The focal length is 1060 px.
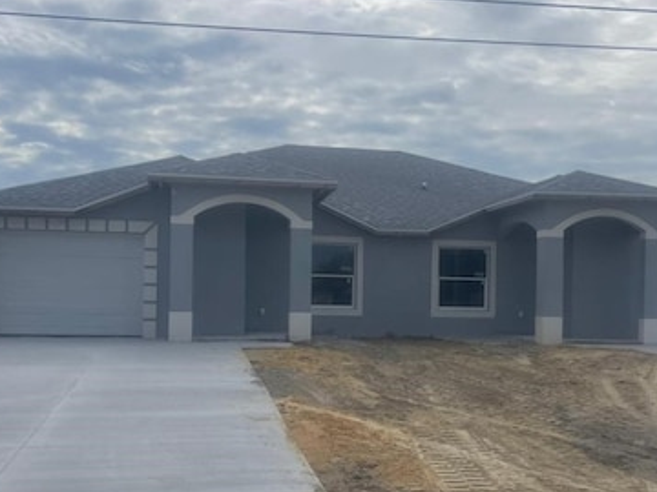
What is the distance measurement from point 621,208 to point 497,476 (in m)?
14.7

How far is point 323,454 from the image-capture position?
10.6 m

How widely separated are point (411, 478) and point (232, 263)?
13869 mm

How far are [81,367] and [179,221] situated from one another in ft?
18.0

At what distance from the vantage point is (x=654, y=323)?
78.7 ft

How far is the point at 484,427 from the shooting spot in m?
12.9

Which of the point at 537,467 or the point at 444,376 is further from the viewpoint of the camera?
the point at 444,376

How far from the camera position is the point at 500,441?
11.9 metres

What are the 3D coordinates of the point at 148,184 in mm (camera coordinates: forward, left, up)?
(22332, 3721, 1257)

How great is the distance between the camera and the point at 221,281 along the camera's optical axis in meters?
23.2

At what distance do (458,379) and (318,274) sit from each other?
8.06 metres

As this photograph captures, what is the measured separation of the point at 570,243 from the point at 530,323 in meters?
2.41

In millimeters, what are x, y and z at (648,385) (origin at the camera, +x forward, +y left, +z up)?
(16943, -5210, -2267)

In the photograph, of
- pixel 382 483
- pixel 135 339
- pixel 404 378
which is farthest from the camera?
pixel 135 339

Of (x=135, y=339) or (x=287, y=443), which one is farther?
(x=135, y=339)

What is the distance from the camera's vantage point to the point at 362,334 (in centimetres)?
2507

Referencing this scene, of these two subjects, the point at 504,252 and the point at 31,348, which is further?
the point at 504,252

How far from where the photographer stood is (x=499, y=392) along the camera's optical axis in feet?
53.0

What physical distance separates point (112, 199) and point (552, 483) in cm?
1440

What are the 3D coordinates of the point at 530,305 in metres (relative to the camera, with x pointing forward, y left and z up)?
(25.90, -4.97, -1.46)

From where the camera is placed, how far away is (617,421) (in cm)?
1388

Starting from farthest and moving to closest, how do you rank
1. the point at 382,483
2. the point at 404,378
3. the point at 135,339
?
the point at 135,339 → the point at 404,378 → the point at 382,483

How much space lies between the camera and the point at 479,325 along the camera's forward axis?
84.4 feet
